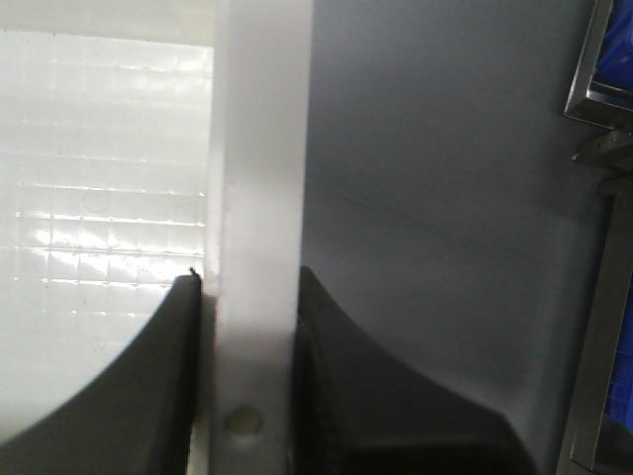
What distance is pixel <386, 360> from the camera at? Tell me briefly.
Pixel <386, 360> sits about 7.9 cm away.
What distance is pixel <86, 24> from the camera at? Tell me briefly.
Pixel <86, 24> sits about 32.5 cm away.
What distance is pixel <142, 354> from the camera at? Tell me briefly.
Pixel <142, 354> sits about 8.2 cm away.
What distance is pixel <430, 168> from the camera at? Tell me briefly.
Pixel <430, 168> sits about 106.8 cm away.
